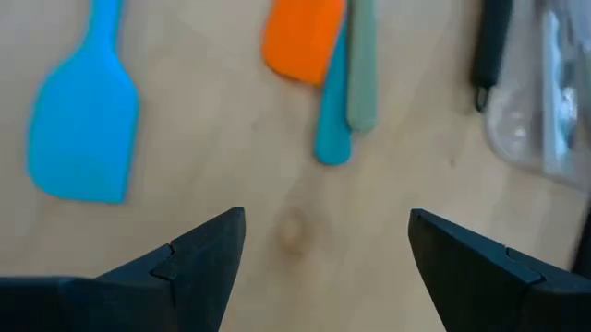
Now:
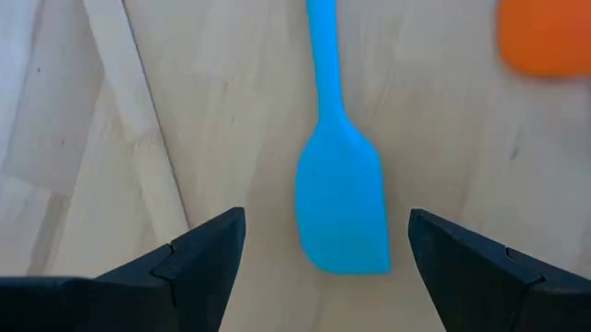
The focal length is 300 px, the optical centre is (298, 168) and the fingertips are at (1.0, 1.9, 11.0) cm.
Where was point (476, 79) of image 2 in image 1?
[237, 61]
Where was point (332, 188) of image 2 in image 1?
[79, 111]
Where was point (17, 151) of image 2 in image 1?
out of view
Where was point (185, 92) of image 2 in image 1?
out of view
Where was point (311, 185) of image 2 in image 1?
[56, 102]
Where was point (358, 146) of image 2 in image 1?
[121, 83]
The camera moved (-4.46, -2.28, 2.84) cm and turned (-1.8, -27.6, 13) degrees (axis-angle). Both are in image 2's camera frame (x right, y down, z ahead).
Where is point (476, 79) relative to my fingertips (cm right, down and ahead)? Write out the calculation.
Match in image 1: (237, 61)
Lens distortion: small
Corrected for the turn = (237, 61) rotated by (1.8, 27.6, -13) degrees = (359, 50)
Shift in x = 359 - 476 = -117 px
Pixels from centre = 359 - 298 = 61 px
Depth = (focal length * move right - pixels from centre * move ahead) / shift = (300 * (-4.46) - 61 * 2.84) / (-117) = (-1338 - 173.24) / (-117) = -1511.24 / (-117) = 12.9 cm
Right of the camera = (x - centre x) * depth / focal length = (476 - 298) * 12.9 / 300 = 7.7 cm
Down from the camera = (y - centre y) * depth / focal length = (79 - 168) * 12.9 / 300 = -3.8 cm
From the fingertips = (right, down, depth) - fingertips = (7.7, -3.8, 12.9) - (1.0, 1.9, 11.0) = (6.7, -5.7, 1.9) cm
Between the fingers? no
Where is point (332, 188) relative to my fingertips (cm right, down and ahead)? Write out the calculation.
Match in image 1: (79, 111)
Lens distortion: small
Corrected for the turn = (79, 111) rotated by (1.8, 27.6, -13) degrees = (245, 140)
Shift in x = 245 - 332 = -87 px
Pixels from centre = 245 - 298 = -53 px
Depth = (focal length * move right - pixels from centre * move ahead) / shift = (300 * (-4.46) - (-53) * 2.84) / (-87) = (-1338 - (-150.52)) / (-87) = -1187.48 / (-87) = 13.6 cm
Right of the camera = (x - centre x) * depth / focal length = (332 - 298) * 13.6 / 300 = 1.5 cm
Down from the camera = (y - centre y) * depth / focal length = (188 - 168) * 13.6 / 300 = 0.9 cm
From the fingertips = (right, down, depth) - fingertips = (1.5, 0.9, 13.6) - (1.0, 1.9, 11.0) = (0.5, -1.0, 2.6) cm
Between the fingers? no
